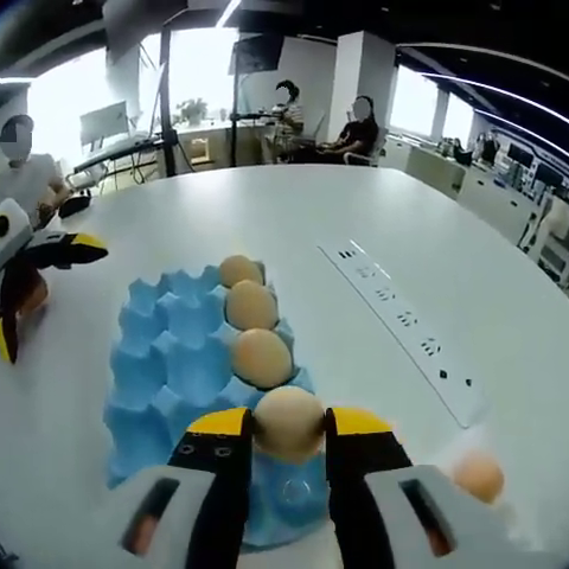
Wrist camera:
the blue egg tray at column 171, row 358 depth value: 0.160m
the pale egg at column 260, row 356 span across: 0.039m
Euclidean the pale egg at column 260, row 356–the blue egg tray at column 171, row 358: 0.066m
